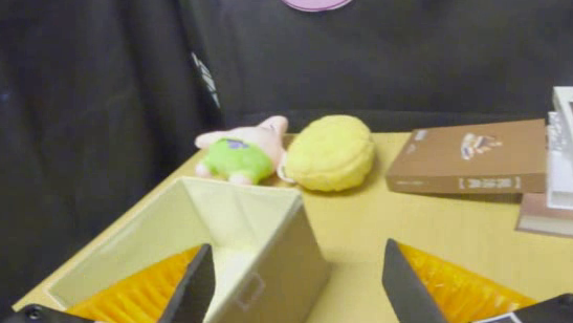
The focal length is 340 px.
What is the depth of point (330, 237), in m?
0.50
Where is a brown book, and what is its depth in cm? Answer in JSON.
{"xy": [482, 158], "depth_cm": 48.6}
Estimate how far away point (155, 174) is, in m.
0.90
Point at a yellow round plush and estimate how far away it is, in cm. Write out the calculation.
Location: (328, 162)
Edge pixels: (287, 153), (374, 153)
Size in the image = 374 - 287 = 87 px
True size: about 15.3 cm
Depth = focal length * true size / size in the image = 340 * 15.3 / 87 = 59.8 cm
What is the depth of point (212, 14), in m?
1.01
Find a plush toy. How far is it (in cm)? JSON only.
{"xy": [244, 156], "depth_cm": 64.0}
